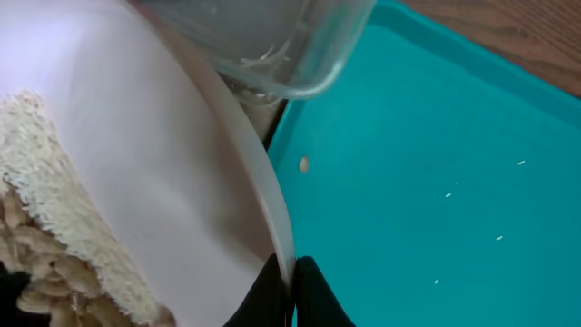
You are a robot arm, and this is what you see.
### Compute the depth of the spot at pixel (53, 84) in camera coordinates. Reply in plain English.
The spot at pixel (53, 84) lies at roughly 10.8 cm from the camera.

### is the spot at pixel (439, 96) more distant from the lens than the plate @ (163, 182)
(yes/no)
yes

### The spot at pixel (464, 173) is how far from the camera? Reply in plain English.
The spot at pixel (464, 173) has a depth from the camera of 26.0 cm.

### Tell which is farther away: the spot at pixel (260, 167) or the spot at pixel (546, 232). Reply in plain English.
Out of the spot at pixel (260, 167) and the spot at pixel (546, 232), the one further from the camera is the spot at pixel (546, 232).

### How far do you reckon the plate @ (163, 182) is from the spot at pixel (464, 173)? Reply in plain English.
The vector from the plate @ (163, 182) to the spot at pixel (464, 173) has a length of 25.2 cm.

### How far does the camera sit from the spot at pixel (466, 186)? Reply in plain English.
The spot at pixel (466, 186) lies at roughly 26.2 cm from the camera.

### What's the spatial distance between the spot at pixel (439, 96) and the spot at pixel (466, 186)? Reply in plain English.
In the real scene, the spot at pixel (439, 96) and the spot at pixel (466, 186) are separated by 8.5 cm, point to point.

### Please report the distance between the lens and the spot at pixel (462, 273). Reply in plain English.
The camera is separated from the spot at pixel (462, 273) by 27.7 cm.

